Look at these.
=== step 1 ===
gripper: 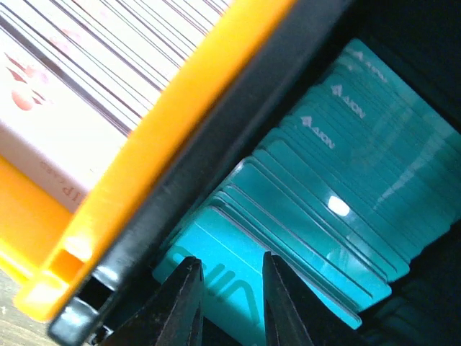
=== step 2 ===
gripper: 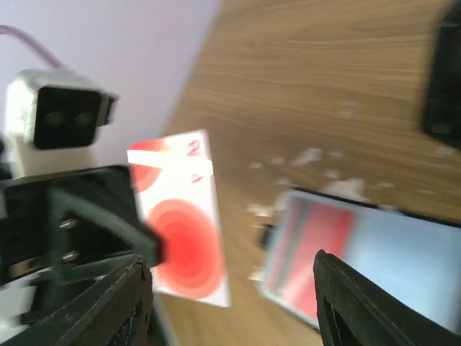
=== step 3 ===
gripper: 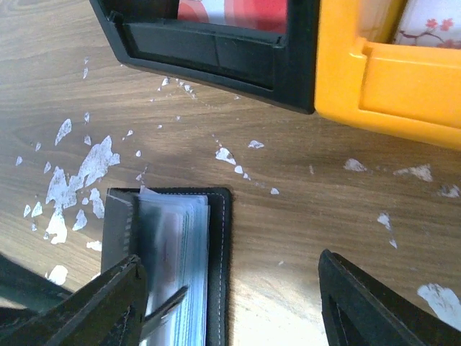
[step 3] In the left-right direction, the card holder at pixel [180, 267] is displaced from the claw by 2.5 centimeters left.
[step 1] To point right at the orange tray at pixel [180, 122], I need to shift 1.2 centimeters left and 5.4 centimeters up.
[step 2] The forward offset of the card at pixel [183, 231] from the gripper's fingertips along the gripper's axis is 4.3 centimeters.
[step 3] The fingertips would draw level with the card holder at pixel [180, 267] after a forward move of 3.1 centimeters.
